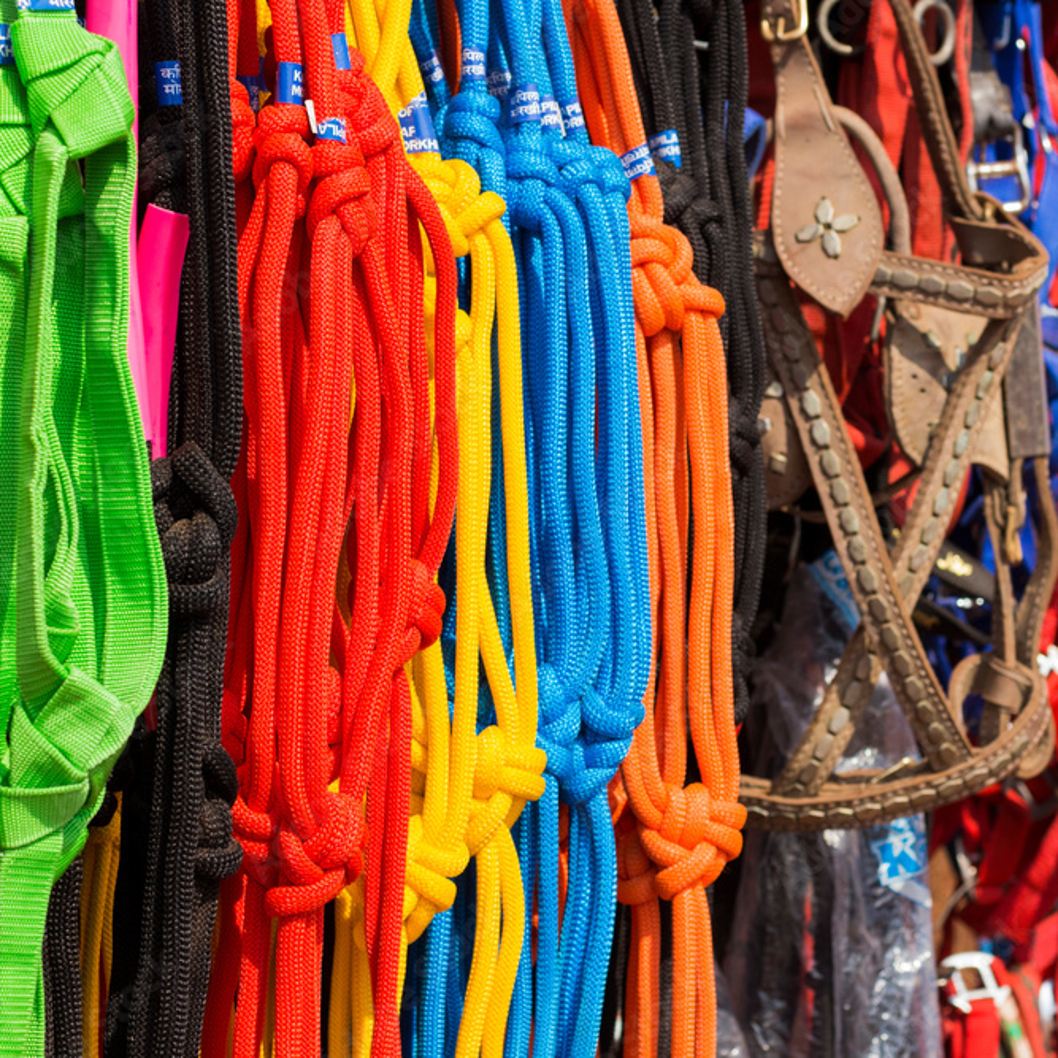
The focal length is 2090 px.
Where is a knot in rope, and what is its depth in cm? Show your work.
Position in the image: (218, 819)
Edge pixels: (216, 881), (218, 744)
Size in the image = sqrt((218 - 216)**2 + (881 - 744)**2) = 137 px
True size ~ 5.1 cm
Distance = focal length * true size / size in the image = 2090 * 5.1 / 137 = 77.8 cm
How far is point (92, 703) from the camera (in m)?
0.76
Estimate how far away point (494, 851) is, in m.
0.85
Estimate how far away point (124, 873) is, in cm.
80.9
